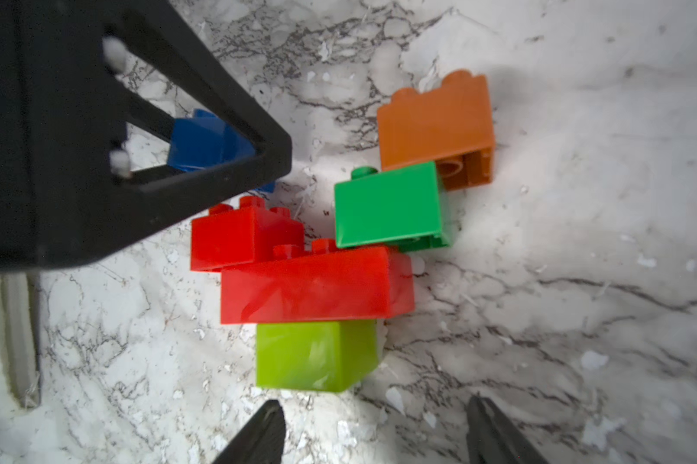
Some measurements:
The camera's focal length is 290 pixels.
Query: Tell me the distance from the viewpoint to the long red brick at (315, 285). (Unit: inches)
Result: 3.5 inches.
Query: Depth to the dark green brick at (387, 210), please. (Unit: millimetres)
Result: 84 millimetres.
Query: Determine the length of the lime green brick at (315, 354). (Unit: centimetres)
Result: 4.3 centimetres.
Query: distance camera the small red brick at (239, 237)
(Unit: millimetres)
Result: 99 millimetres.
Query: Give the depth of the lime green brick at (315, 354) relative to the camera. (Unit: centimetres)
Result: 8.9 centimetres.
